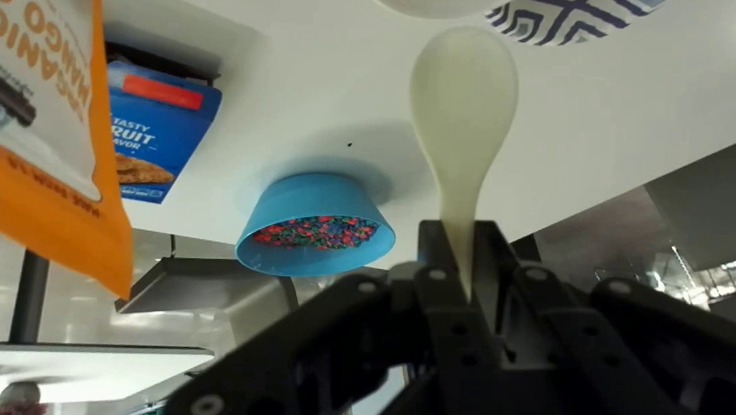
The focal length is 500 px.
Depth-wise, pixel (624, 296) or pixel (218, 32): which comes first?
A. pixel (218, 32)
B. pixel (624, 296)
B. pixel (624, 296)

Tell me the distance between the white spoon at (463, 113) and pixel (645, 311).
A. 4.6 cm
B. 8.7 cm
B. 8.7 cm

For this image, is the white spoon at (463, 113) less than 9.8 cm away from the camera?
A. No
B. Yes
A. No

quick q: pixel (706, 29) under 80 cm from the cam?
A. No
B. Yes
B. Yes

